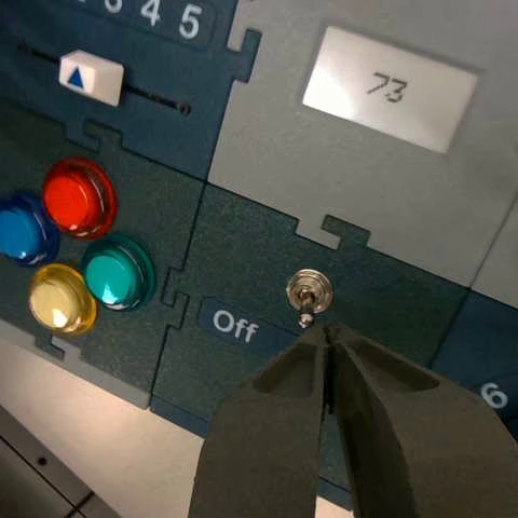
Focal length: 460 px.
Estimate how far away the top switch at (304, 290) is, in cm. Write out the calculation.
Physical size ≈ 1.7 cm
Edges: (291, 276), (322, 311)
Apparent size = √((322 - 291)² + (311 - 276)²) = 47 px
Distance = focal length · physical size / apparent size = 460 · 1.7 / 47 = 16.6 cm
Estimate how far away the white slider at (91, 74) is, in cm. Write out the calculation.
Physical size ≈ 1.5 cm
Edges: (84, 95), (98, 56)
Apparent size = √((98 - 84)² + (95 - 56)²) = 41 px
Distance = focal length · physical size / apparent size = 460 · 1.5 / 41 = 16.8 cm
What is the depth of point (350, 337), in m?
0.122
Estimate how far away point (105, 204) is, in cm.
17.9
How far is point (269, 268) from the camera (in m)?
0.171
